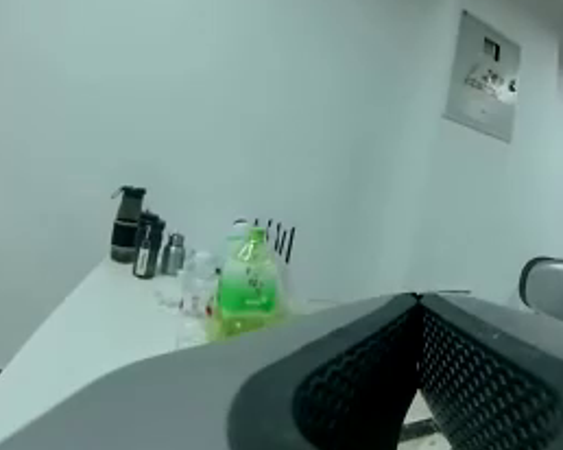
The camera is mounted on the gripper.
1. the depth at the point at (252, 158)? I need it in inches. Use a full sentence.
The camera is separated from the point at (252, 158) by 53.9 inches.
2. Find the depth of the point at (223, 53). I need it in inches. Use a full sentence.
The distance from the camera to the point at (223, 53) is 50.0 inches.
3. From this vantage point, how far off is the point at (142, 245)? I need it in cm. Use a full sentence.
Relative to the camera, the point at (142, 245) sits at a depth of 109.2 centimeters.
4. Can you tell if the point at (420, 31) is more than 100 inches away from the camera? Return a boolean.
False
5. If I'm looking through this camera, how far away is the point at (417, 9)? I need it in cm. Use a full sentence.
From the lens, the point at (417, 9) is about 135.7 centimeters away.
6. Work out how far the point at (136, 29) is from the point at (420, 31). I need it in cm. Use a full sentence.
As the crow flies, the point at (136, 29) to the point at (420, 31) is 131.1 centimeters.
